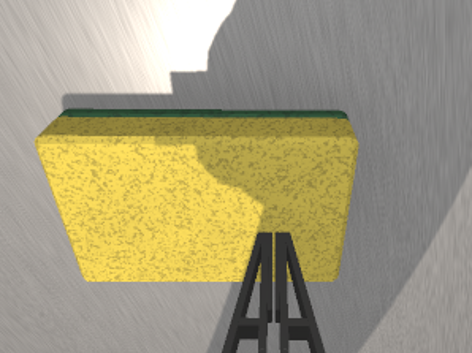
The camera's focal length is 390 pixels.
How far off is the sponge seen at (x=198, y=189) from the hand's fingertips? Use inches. Around 1.6 inches, I'd say.
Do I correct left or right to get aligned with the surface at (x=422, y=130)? Looks like right.
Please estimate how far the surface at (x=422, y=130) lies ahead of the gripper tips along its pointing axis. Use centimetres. The surface at (x=422, y=130) is 5.6 centimetres ahead.
